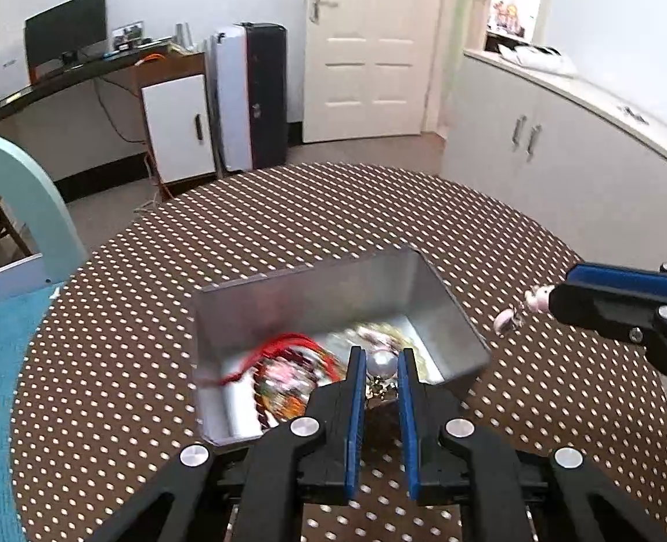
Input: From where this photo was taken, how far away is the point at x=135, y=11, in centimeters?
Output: Estimated at 126.9cm.
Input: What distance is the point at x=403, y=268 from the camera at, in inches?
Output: 8.9in, roughly.
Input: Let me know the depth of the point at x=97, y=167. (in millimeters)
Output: Estimated at 1764mm.
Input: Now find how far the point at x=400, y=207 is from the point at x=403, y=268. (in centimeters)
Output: The distance is about 16.2cm.
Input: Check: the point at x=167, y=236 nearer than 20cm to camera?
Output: nope
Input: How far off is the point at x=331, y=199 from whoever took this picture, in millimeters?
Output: Somewhere near 382mm.
